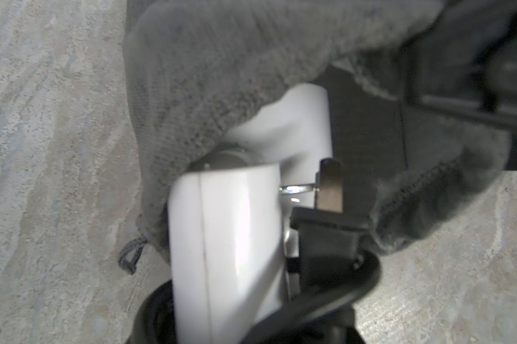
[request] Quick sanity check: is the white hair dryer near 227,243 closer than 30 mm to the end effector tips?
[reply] no
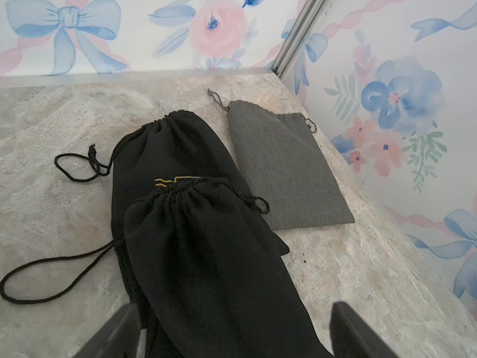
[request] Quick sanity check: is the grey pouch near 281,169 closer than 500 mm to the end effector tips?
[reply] yes
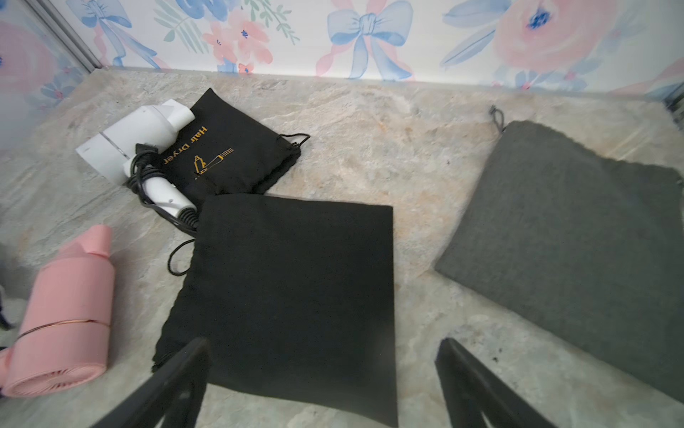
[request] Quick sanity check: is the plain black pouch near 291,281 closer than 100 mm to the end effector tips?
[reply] no
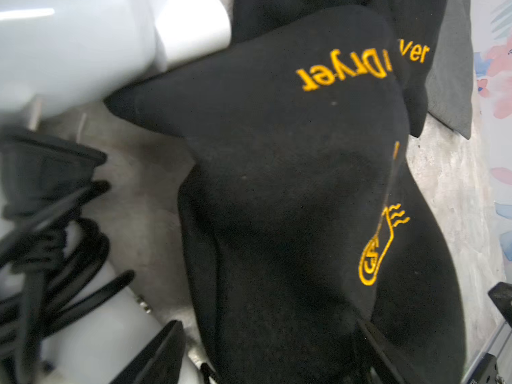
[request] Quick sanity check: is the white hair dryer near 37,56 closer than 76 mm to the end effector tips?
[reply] no
